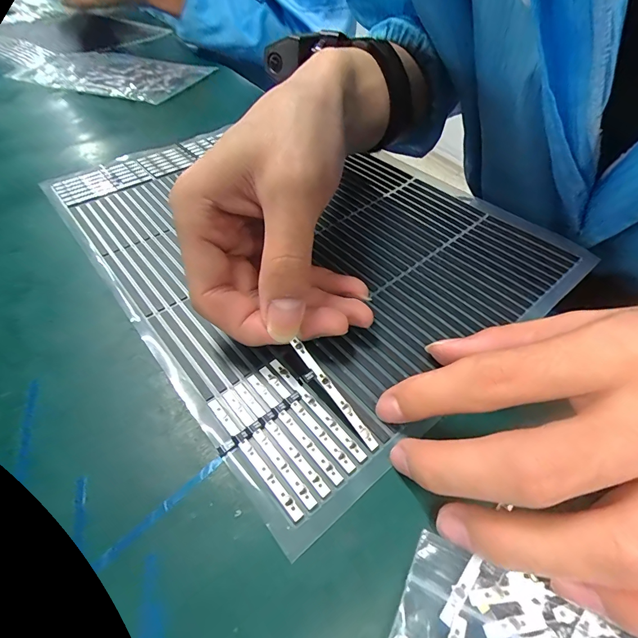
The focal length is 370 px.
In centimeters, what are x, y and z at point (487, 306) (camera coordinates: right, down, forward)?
(9.2, -0.7, 19.9)

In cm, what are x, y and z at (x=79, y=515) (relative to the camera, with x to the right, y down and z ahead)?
(-8.6, 7.0, 13.1)

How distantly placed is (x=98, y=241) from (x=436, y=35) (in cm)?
24.9

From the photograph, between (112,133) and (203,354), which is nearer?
(203,354)

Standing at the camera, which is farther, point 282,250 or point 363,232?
point 363,232

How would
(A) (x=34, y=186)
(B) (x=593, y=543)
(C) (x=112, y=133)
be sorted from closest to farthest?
(B) (x=593, y=543), (A) (x=34, y=186), (C) (x=112, y=133)

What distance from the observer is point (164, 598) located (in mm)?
117

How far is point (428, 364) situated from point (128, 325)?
152mm

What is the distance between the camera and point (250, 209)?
163 millimetres

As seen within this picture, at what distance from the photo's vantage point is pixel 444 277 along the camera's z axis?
21.6 cm

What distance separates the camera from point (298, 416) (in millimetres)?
156

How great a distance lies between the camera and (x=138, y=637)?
0.362 feet

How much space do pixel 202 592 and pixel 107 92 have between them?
1.504 feet

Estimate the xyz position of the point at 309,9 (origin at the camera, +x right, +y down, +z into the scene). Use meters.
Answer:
(-0.013, -0.396, 0.467)

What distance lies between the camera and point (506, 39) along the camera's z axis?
0.623ft

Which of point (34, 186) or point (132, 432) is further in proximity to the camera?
point (34, 186)

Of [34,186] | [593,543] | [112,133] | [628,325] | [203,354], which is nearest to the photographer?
[593,543]

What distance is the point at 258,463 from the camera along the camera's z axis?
0.142 meters

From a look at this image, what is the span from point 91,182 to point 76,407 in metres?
0.197

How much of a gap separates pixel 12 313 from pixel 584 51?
0.301 m

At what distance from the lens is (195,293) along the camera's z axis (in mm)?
161

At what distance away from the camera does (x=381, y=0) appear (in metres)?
0.279

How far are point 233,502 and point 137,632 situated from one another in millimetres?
43
